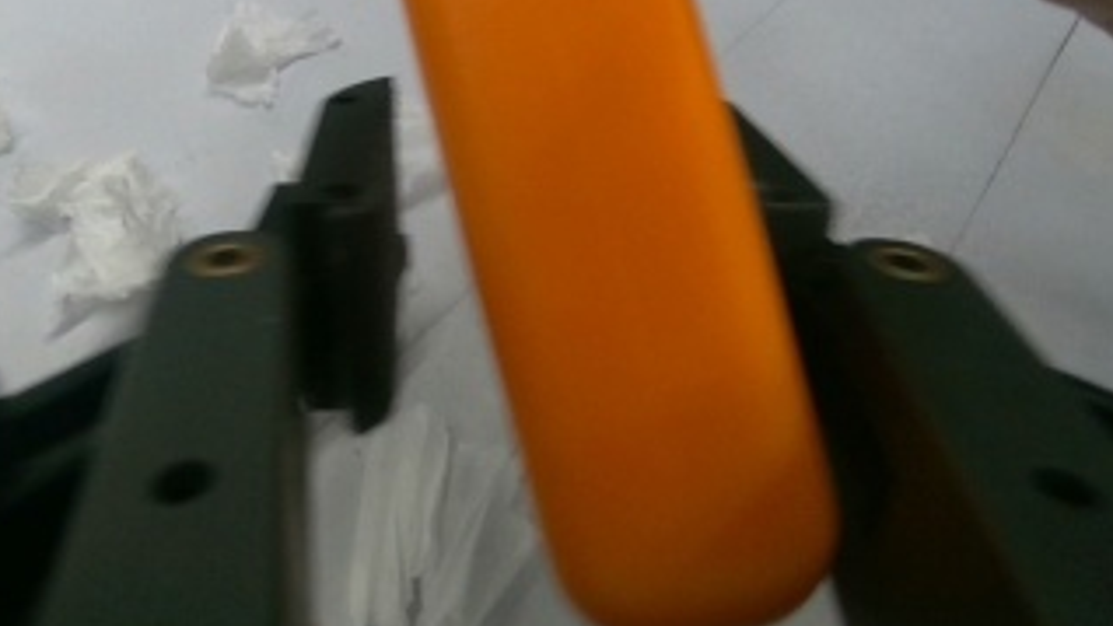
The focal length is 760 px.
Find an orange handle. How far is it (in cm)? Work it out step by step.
Pixel: (614, 229)
Opposite edges: (466, 235), (743, 162)
Size in pixels = √((743 − 466)² + (235 − 162)²) = 286 px
Actual size ≈ 2.6 cm
Depth = focal length × actual size ÷ size in pixels = 760 × 2.6 ÷ 286 = 6.9 cm
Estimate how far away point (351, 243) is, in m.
0.083
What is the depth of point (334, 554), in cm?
14.9
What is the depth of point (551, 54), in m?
0.067
